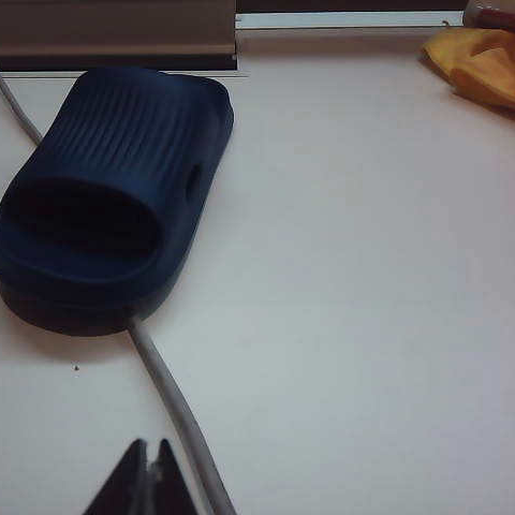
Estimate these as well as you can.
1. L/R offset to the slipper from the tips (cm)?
left by 5.0 centimeters
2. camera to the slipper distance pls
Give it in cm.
27.2 centimeters
